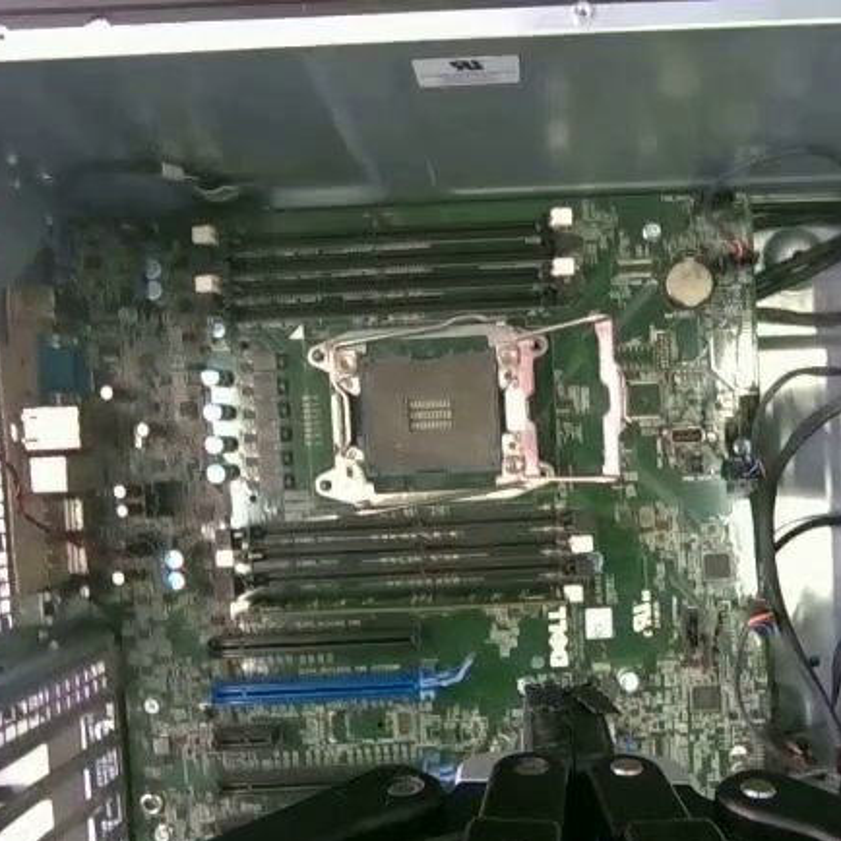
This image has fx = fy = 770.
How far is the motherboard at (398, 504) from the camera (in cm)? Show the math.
Physical size ≈ 29.1 cm
Edges: (73, 548), (755, 457)
Size in the image = √((755 − 73)² + (548 − 457)²) = 688 px
Distance from the camera = focal length × physical size / size in the image = 770 × 29.1 / 688 = 32.6 cm
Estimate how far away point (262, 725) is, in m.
0.333
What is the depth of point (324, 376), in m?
0.328
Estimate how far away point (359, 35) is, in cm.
18.1
